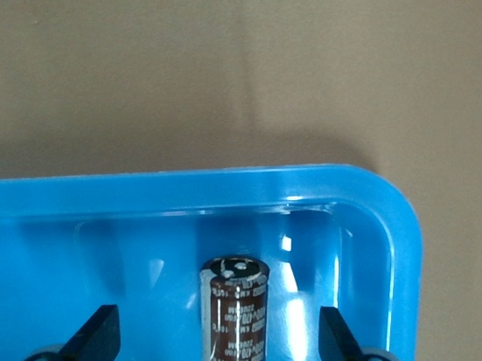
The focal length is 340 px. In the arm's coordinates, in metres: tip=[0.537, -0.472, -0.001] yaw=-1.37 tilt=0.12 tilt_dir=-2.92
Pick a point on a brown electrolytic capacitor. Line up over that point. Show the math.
Brown electrolytic capacitor: pixel (238, 315)
Going straight down, the gripper lands at: (219, 325)
Error right in the image ~ 0.009 m
Error up in the image ~ 0.020 m
Image right, in the arm's axes = (cos(yaw), sin(yaw)) = (cos(-1.37), sin(-1.37)) = (0.199, -0.980)
Image up, in the arm's axes = (-sin(yaw), cos(yaw)) = (0.980, 0.199)
Move = error right * image right + error up * image up = 0.009 * (0.199, -0.980) + 0.020 * (0.980, 0.199) = (0.021, -0.005) m
New position = tip + move = (0.537, -0.472) + (0.021, -0.005) = (0.558, -0.477) m
Length of the move = sqrt(0.021**2 + (-0.005)**2) = 0.022 m
Lined up before moving (within 0.02 m)? 0.022 >= 0.02, so no
